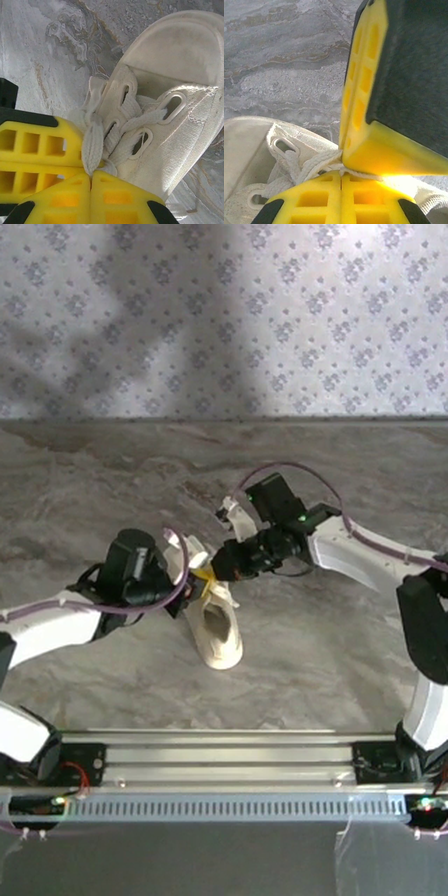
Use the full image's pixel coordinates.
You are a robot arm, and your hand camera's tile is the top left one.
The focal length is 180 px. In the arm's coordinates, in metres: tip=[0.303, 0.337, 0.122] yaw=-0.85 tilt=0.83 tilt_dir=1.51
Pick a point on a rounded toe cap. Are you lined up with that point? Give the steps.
Rounded toe cap: pixel (181, 51)
Spot straight below the gripper: (126, 168)
Error right in the picture ≈ 0.038 m
Error up in the picture ≈ 0.075 m
Picture right, in the arm's axes = (cos(yaw), sin(yaw)) = (cos(-0.85), sin(-0.85)) = (0.660, -0.751)
Picture up, in the arm's axes = (-sin(yaw), cos(yaw)) = (0.751, 0.660)
Move = error right · picture right + error up · picture up = 0.038 · (0.660, -0.751) + 0.075 · (0.751, 0.660) = (0.081, 0.021) m
Goal = tip + move = (0.303, 0.337) + (0.081, 0.021) = (0.384, 0.358) m
Length of the move = √(0.081² + 0.021²) = 0.084 m
Lined up (within 0.02 m)? 0.084 ≥ 0.02, so no
